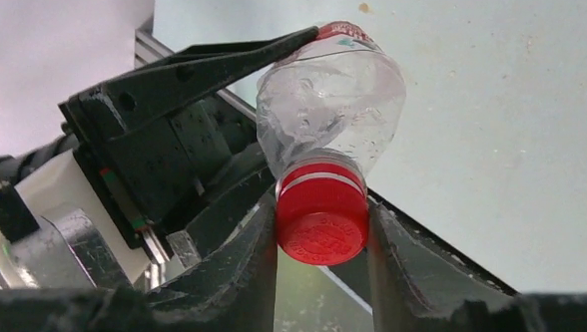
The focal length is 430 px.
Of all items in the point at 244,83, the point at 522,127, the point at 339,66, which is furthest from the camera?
the point at 244,83

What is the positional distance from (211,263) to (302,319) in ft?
1.673

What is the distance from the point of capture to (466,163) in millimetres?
360

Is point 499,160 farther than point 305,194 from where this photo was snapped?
Yes

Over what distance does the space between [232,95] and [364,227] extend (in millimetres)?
449

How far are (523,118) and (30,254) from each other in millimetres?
322

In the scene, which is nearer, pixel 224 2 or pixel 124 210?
pixel 124 210

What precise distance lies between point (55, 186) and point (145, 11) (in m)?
0.635

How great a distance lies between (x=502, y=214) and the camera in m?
0.347

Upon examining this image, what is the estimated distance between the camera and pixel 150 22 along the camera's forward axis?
72.8cm

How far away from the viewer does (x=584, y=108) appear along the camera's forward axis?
11.26 inches

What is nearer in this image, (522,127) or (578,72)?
(578,72)

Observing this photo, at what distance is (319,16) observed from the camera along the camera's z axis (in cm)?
44.3

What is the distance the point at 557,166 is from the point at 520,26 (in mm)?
109

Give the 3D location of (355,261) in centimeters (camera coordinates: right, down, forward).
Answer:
(7.0, 10.6, 47.6)

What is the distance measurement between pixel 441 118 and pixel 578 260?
155 millimetres

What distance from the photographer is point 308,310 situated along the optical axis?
1.828ft

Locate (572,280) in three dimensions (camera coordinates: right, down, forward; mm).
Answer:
(217, 89, 317)

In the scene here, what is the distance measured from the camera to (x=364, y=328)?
48.9cm

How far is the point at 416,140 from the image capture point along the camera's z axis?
39.2cm

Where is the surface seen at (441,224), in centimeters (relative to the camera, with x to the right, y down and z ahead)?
(13.8, 5.5, 39.1)

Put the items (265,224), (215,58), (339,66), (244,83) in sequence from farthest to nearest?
(244,83), (215,58), (339,66), (265,224)

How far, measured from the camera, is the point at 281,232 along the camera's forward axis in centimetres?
14.0
